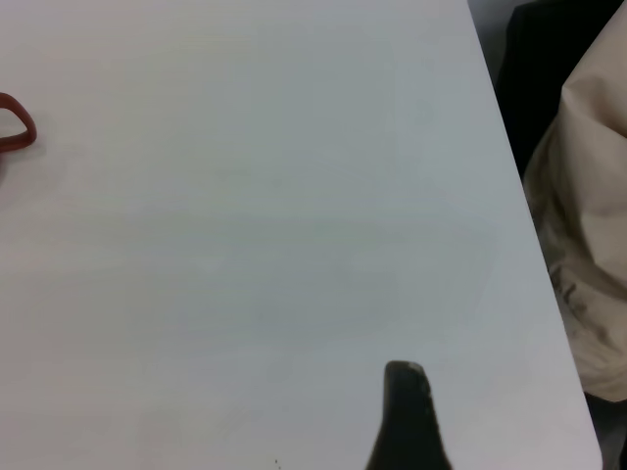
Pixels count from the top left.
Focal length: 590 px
<question>Distance of the spot at pixel x=265, y=254 from the lens? Answer in mm. Leave out the unit.</question>
<answer>525</answer>
<question>how far away is the beige cloth at x=592, y=245 from the camera in this shot
Answer in mm. Leave out the unit.</question>
<answer>662</answer>
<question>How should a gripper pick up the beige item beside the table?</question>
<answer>Pinch one of its loose folds gently and lift slowly so it doesn't snag.</answer>
<question>In this image, which is closer: the spot at pixel x=395, y=430 or the spot at pixel x=495, y=316?</question>
<answer>spot at pixel x=395, y=430</answer>
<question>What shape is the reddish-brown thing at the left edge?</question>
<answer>A rounded, open loop</answer>
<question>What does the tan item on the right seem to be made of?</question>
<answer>It seems to be made of soft, wrinkled fabric.</answer>
